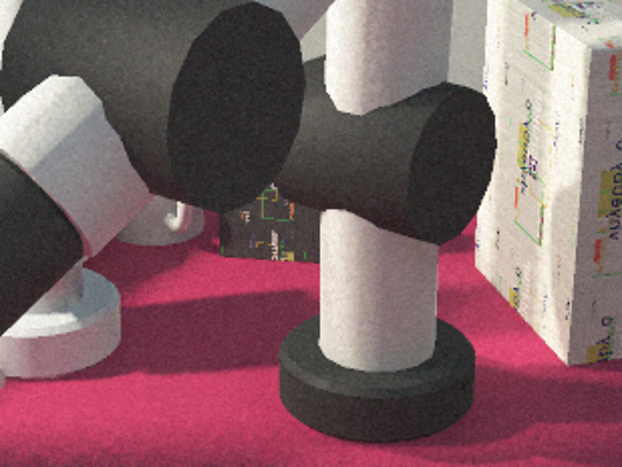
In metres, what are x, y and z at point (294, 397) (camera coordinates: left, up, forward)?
(0.009, -0.094, 0.982)

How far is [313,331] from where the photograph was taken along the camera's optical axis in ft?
3.352

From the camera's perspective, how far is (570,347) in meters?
1.052

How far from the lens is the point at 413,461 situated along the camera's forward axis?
950mm

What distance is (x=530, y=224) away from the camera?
3.579ft

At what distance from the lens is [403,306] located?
0.961m

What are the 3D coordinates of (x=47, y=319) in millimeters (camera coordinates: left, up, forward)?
(160, -52, 1035)

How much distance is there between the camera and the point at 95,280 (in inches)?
42.77

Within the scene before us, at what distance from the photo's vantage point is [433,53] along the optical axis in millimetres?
913

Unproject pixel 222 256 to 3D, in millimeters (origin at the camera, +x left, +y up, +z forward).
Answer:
(63, -16, 1209)

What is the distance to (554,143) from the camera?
41.00 inches

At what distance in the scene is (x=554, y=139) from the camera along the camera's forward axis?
3.415ft
